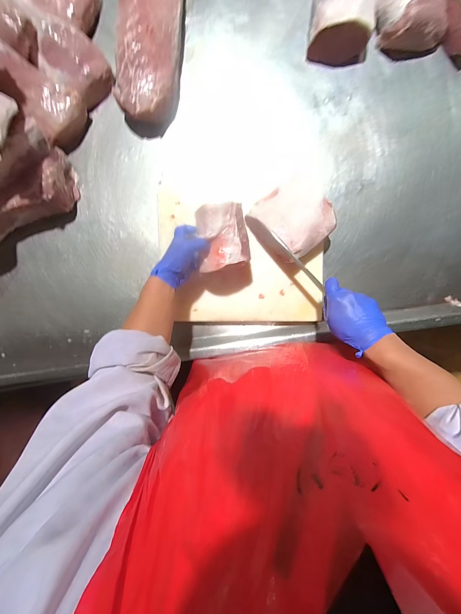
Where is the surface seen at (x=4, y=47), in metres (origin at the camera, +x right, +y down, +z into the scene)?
(-0.469, -0.541, 0.521)

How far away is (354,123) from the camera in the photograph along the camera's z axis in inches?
22.34

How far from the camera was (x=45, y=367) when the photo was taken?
25.24 inches

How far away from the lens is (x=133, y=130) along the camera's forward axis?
1.970ft

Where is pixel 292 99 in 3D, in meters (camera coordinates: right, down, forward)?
(0.143, -0.480, 0.579)

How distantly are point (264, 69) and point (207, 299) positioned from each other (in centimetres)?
55.9

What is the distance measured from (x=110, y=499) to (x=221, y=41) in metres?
0.874

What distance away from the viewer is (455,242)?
1.885 feet

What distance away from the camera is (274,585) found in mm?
135

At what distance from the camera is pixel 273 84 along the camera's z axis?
1.927 ft

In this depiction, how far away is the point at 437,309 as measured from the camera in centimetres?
57.5

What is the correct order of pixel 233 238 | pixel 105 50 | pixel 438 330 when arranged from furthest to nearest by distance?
pixel 438 330 → pixel 105 50 → pixel 233 238

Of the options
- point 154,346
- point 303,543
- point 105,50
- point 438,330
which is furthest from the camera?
point 438,330

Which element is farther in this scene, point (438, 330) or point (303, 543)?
point (438, 330)

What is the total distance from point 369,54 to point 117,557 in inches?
36.04

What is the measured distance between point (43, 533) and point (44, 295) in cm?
60.2

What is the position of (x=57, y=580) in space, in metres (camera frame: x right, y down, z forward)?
(-0.098, 0.156, 0.142)

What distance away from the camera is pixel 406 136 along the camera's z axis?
0.565m

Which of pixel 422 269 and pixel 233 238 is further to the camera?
pixel 422 269

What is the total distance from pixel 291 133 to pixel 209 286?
0.403 m

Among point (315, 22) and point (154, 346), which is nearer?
point (154, 346)

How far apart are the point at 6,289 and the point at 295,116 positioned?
0.821 metres

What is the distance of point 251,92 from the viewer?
1.949 feet
